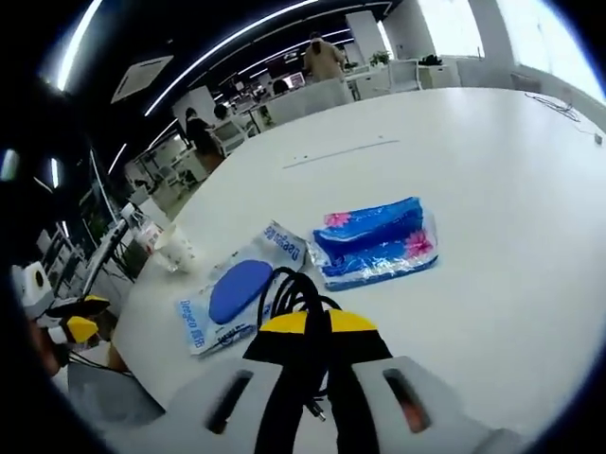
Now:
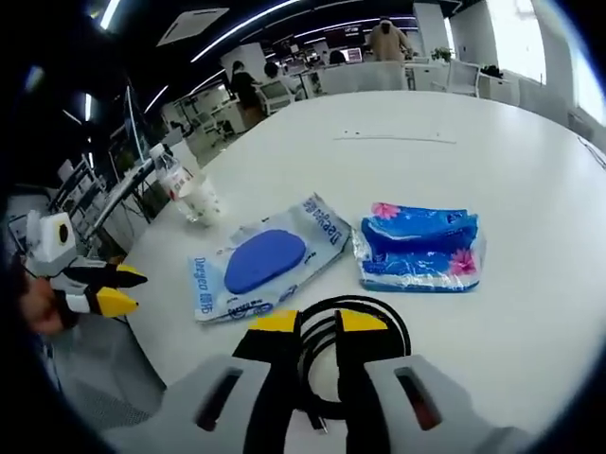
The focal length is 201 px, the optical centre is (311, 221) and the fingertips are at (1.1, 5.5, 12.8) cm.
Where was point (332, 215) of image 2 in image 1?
[289, 235]
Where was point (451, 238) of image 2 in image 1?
[399, 225]
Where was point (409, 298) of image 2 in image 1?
[371, 289]
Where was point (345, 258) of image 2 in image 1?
[308, 269]
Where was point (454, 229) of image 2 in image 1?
[399, 216]
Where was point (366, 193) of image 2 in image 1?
[319, 208]
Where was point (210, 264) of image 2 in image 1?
[195, 304]
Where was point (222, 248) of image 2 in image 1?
[203, 287]
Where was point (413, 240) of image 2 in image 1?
[363, 237]
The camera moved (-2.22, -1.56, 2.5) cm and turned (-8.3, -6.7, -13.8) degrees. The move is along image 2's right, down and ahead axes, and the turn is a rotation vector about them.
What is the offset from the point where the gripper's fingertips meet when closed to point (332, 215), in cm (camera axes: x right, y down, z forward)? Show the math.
Match in image 1: (289, 235)
Lens distortion: small
With the camera's turn undone = (289, 235) rotated by (8.3, 6.7, 13.8) degrees = (313, 203)
Parallax in x = 313 − 332 = -19 px
Pixels from centre = 313 − 311 = 2 px
Depth = (focal length × move right − pixels from centre × move ahead) ÷ parallax = (201 × (-2.22) − 2 × 2.5) ÷ (-19) = (-446.22 − 5) ÷ (-19) = -451.22 ÷ (-19) = 23.7 cm
Right of the camera = (x − centre x) × depth ÷ focal length = (332 − 311) × 23.7 ÷ 201 = 2.5 cm
Down from the camera = (y − centre y) × depth ÷ focal length = (215 − 221) × 23.7 ÷ 201 = -0.7 cm
From the fingertips = (right, down, depth) − fingertips = (2.5, -0.7, 23.7) − (1.1, 5.5, 12.8) = (1.4, -6.2, 10.9) cm
Between the fingers? no
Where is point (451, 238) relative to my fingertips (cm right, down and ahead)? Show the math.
Match in image 1: (399, 225)
Lens distortion: too large to triangulate
Depth ≈ 16.2 cm
Right of the camera ≈ 13.7 cm
Down from the camera ≈ 1.7 cm
From the fingertips = (right, down, depth) − fingertips = (13.7, 1.7, 16.2) − (1.1, 5.5, 12.8) = (12.6, -3.8, 3.4) cm
Between the fingers? no
